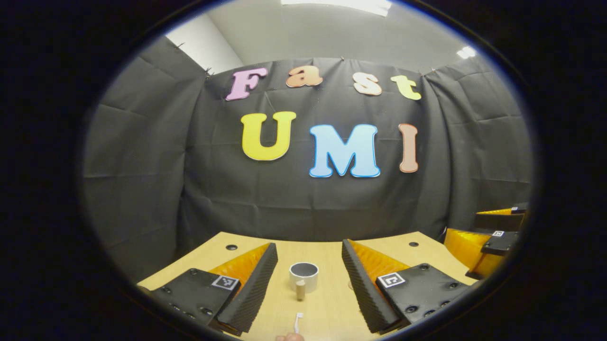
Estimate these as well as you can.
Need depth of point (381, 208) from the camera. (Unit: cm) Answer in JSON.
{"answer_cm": 76.9}
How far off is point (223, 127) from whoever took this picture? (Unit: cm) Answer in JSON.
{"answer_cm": 77.6}
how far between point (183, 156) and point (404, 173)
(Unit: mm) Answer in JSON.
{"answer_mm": 1370}
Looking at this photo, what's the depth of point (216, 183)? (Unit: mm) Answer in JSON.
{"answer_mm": 770}
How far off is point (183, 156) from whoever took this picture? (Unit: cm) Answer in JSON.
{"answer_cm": 75.7}
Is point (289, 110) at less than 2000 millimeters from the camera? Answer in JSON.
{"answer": true}
